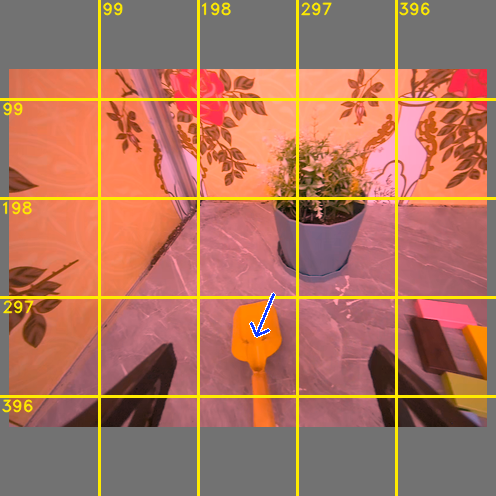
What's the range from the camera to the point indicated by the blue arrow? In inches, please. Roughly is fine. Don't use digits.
ten inches
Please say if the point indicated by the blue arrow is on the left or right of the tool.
left
